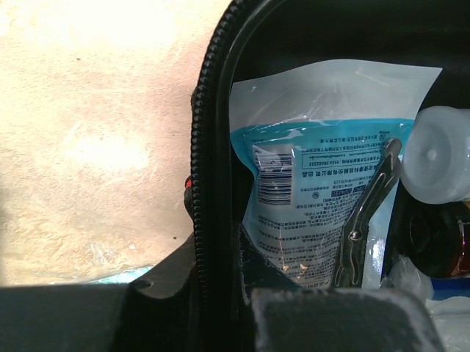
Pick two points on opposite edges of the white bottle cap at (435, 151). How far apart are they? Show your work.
Physical size ≈ 5.0 cm
Endpoints: (435, 106), (435, 204)
Size in pixels = 204 - 106 = 98 px
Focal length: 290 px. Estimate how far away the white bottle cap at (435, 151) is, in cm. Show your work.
Depth = focal length × physical size / size in pixels = 290 × 5.0 / 98 = 14.8 cm
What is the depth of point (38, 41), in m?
0.127
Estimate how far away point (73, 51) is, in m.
0.131
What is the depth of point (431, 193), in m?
0.149
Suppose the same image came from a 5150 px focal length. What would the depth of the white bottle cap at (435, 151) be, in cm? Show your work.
Depth = focal length × physical size / size in pixels = 5150 × 5.0 / 98 = 262.8 cm
